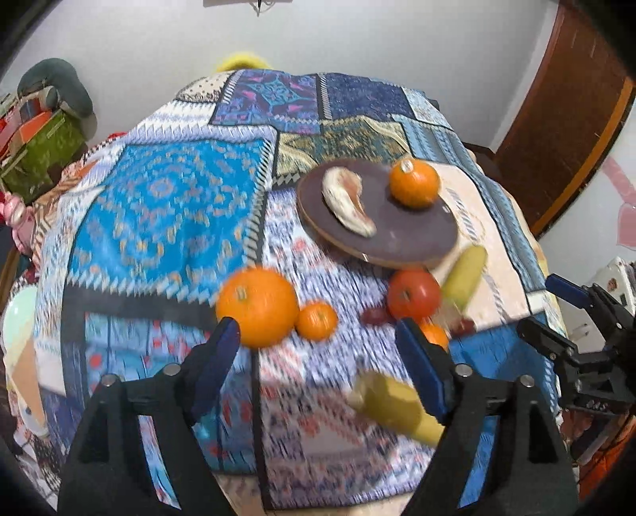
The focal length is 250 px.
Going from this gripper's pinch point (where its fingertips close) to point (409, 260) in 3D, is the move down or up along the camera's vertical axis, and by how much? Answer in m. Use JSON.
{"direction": "up", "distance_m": 0.031}

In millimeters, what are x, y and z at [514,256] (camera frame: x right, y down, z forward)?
(292, 1, 279)

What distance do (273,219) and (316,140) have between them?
0.201m

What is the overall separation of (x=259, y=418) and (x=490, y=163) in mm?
2372

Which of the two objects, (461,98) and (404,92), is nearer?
(404,92)

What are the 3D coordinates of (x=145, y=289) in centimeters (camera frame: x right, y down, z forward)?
(-15.9, 3.1, 18.1)

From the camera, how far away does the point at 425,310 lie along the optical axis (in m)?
0.181

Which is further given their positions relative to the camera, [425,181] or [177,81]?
[177,81]

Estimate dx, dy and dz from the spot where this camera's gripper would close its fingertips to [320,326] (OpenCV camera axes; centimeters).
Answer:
(0.1, 1.9, 4.9)

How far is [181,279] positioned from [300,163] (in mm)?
216

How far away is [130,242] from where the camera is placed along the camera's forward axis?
19.3 cm

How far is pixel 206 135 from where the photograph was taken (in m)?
0.319

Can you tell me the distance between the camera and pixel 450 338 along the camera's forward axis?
0.201 metres

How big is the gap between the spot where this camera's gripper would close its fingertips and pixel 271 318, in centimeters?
4.7

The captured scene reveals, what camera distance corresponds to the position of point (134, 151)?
278mm

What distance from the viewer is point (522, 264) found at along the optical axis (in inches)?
10.72

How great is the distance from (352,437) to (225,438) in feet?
0.310

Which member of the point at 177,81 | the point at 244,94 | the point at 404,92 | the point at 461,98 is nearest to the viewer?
the point at 244,94

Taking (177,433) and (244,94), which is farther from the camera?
(244,94)

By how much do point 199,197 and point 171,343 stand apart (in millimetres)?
164

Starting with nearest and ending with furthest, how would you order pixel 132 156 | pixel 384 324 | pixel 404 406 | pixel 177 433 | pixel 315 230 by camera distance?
pixel 177 433 < pixel 404 406 < pixel 384 324 < pixel 315 230 < pixel 132 156

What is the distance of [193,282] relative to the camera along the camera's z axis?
200mm

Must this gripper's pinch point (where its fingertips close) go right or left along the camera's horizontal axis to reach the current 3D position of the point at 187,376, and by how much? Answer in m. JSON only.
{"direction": "left", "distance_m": 0.044}

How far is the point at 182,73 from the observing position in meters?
0.807

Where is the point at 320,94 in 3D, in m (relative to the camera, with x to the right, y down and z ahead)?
(0.003, -0.353, 0.450)

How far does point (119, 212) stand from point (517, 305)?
1.583ft

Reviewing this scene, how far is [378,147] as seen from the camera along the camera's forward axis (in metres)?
0.369
